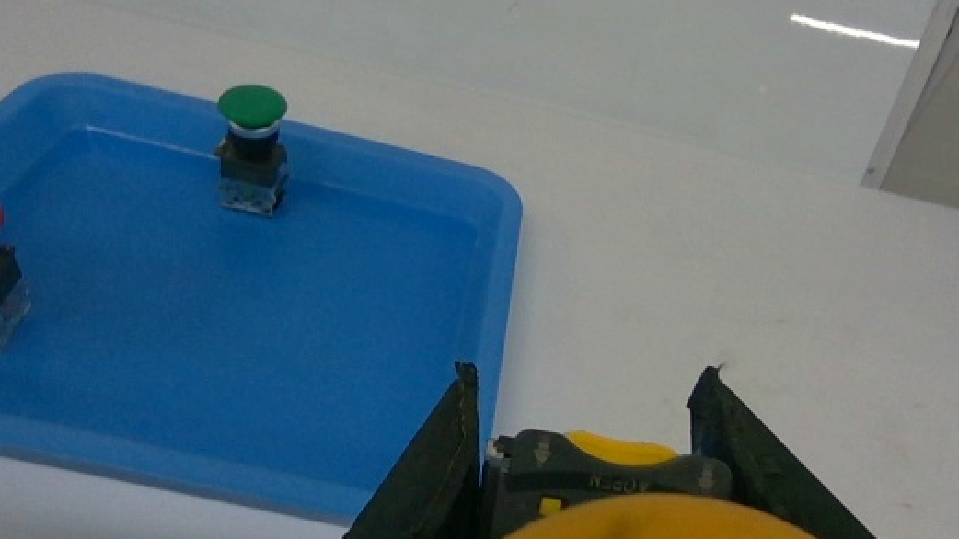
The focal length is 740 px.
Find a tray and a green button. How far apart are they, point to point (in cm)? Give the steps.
Tray: pixel (203, 348), depth ≈ 38.0 cm
Green button: pixel (253, 107), depth ≈ 42.0 cm
Offset in the image plane ≈ 13.2 cm
Depth offset = 42.0 - 38.0 = 4.0 cm
Straight-line distance = √(offset in the image plane² + depth offset²) = √(13.2² + 4.0²) = 13.8 cm
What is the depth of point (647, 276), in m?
0.510
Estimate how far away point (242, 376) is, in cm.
37.3
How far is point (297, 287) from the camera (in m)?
0.425
